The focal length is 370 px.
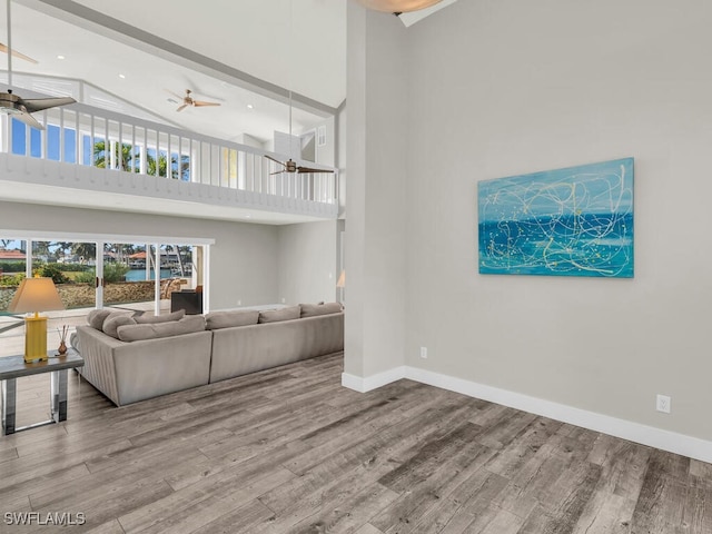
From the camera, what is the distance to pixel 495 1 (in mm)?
3455

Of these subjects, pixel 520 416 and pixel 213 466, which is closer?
pixel 213 466

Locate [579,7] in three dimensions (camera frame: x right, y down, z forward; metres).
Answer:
(1.79, -2.08, 2.96)

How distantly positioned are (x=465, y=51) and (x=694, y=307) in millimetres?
2928

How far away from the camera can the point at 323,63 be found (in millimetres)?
7062

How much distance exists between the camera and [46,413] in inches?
126

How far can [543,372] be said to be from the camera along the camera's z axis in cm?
319

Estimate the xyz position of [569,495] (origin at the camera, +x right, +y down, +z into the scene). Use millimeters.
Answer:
(1217, 1306, 2111)

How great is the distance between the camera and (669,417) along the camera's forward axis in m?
2.61

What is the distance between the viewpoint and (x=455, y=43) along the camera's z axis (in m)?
3.74

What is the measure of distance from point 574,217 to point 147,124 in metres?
5.90

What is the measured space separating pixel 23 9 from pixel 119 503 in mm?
7514

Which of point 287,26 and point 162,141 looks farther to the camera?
point 162,141

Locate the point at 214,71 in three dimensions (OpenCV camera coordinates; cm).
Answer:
(-270, -371, 703)

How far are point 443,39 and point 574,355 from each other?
3309mm

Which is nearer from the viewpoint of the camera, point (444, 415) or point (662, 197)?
point (662, 197)

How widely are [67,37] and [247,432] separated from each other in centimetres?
780

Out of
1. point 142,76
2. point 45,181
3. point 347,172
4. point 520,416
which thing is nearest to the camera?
point 520,416

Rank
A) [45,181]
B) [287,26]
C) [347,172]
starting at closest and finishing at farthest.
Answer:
[347,172] → [45,181] → [287,26]

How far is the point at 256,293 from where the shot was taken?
1057 centimetres

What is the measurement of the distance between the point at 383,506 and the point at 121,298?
28.4 feet

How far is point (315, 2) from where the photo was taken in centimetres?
523

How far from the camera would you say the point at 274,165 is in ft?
27.6
